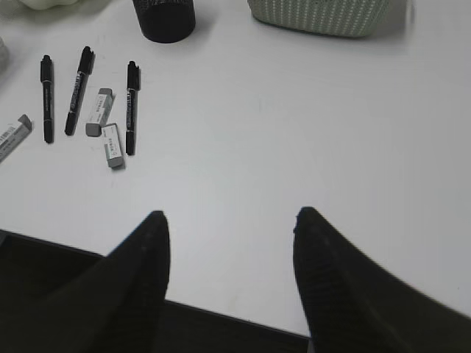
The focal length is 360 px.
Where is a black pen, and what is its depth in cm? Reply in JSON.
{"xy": [84, 70], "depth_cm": 44.6}
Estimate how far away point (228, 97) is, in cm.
42.6
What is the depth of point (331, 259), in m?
0.087
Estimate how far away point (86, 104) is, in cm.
42.7
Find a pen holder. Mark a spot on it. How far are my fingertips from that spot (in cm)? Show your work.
Where the fingertips would meet: at (233, 239), depth ≈ 12.1 cm
Pen holder: at (167, 21), depth ≈ 45.8 cm
Forward = object depth - fingertip depth = 45.8 - 12.1 = 33.7 cm
Right of the fingertips ≈ -8.6 cm
Down from the fingertips ≈ -20.4 cm
Distance = √(forward² + right² + down²) = √(33.7² + (-8.6)² + (-20.4)²) = 40.3 cm
